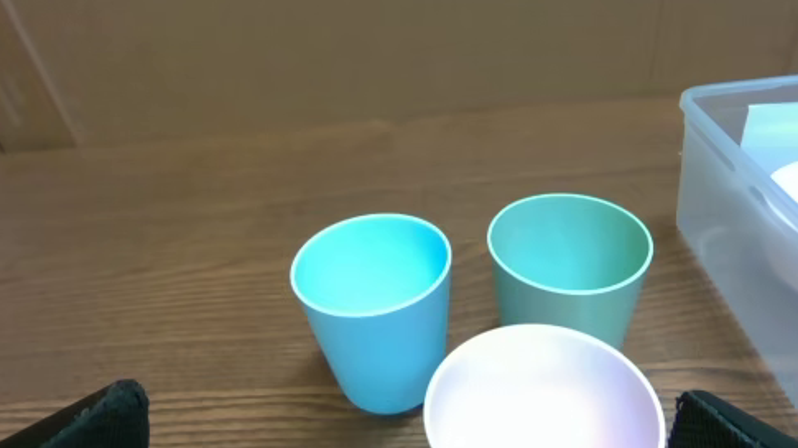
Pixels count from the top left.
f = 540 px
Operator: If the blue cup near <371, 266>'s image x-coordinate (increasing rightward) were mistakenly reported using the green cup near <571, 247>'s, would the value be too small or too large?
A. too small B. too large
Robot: B
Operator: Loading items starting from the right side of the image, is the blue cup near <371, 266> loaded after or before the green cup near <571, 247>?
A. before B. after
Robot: B
